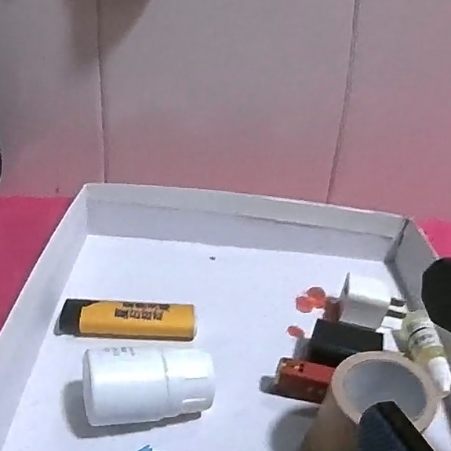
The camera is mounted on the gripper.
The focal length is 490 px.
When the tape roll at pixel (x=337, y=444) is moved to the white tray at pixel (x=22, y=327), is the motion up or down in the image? Up
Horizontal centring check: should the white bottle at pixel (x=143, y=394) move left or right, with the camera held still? Right
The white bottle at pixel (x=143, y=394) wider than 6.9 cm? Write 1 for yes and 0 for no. 0
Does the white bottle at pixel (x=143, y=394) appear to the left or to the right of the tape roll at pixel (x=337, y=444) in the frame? Left
